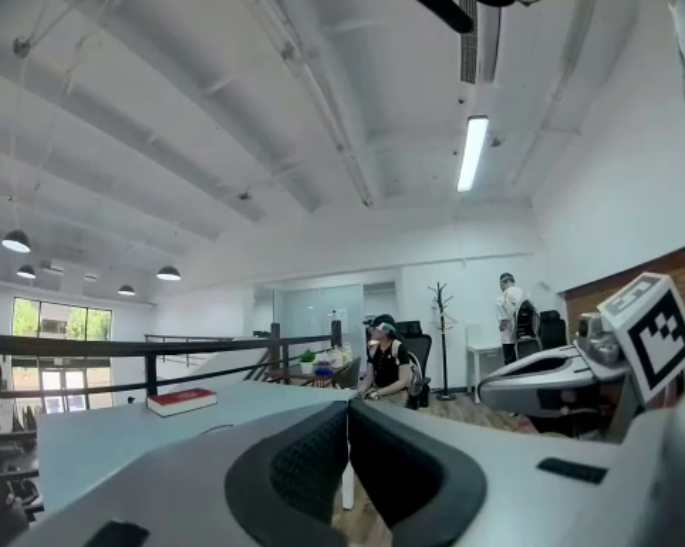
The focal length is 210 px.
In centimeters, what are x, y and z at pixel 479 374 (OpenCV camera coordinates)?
(189.6, 135.3, 242.1)

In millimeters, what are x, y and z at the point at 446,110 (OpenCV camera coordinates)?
(1245, -2033, 2155)

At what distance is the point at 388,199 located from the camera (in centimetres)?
410.6

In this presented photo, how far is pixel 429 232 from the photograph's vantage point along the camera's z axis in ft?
12.361

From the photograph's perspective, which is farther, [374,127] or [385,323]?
[374,127]

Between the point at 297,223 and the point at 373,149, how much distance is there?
257.2cm

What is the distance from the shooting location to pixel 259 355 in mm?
4073

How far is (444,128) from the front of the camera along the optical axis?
2429mm

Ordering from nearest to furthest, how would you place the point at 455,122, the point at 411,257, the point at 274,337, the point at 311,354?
1. the point at 311,354
2. the point at 455,122
3. the point at 411,257
4. the point at 274,337

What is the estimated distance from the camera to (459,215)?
364.9cm

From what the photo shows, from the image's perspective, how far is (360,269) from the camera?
13.357 ft

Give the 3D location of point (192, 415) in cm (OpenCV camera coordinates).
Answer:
(-61.2, 55.5, 64.4)

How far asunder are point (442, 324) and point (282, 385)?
2.836m

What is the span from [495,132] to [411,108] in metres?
1.025

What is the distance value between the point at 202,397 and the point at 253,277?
4.413m

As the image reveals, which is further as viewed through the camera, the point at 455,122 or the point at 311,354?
the point at 455,122

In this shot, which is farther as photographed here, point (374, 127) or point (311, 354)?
point (374, 127)

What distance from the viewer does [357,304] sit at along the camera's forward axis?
18.909 ft

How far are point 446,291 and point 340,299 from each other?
3179mm

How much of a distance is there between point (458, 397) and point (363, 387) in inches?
78.86

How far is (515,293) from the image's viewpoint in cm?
212.0

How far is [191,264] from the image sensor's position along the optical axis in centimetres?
575.4

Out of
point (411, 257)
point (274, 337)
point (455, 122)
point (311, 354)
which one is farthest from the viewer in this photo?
point (274, 337)
